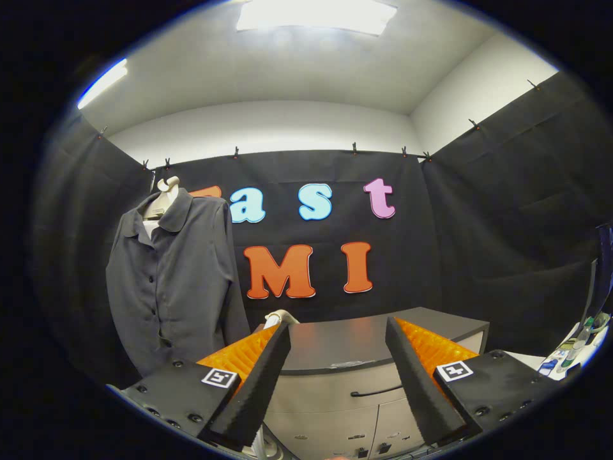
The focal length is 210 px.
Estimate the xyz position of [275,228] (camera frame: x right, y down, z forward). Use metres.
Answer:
(-0.186, -0.012, 1.242)

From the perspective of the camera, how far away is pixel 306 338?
0.458 metres

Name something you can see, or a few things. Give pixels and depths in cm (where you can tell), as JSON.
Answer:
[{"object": "dark screen", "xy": [603, 268]}, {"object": "black handle", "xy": [375, 392], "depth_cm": 26.8}, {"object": "dark grey buttoned shirt", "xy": [175, 281], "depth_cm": 44.7}]

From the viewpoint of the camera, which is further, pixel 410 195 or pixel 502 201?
pixel 410 195

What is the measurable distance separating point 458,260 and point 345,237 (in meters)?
0.757

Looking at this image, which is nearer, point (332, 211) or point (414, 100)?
point (332, 211)

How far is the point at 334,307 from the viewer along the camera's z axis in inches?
44.65

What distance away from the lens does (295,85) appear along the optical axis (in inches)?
74.91

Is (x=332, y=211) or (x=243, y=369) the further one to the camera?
(x=332, y=211)

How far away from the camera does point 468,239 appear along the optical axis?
98.8 cm

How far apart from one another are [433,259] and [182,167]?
2003 millimetres

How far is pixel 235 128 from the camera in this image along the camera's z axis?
1942mm

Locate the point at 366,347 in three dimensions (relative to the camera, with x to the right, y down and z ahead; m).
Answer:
(0.119, 0.286, 0.364)

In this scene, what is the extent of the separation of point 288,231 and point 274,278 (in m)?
0.329

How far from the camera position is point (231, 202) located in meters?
1.276

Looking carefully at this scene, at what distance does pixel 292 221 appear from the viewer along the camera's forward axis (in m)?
1.254

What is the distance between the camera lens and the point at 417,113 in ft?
6.632

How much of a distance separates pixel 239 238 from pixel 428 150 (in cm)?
222.4
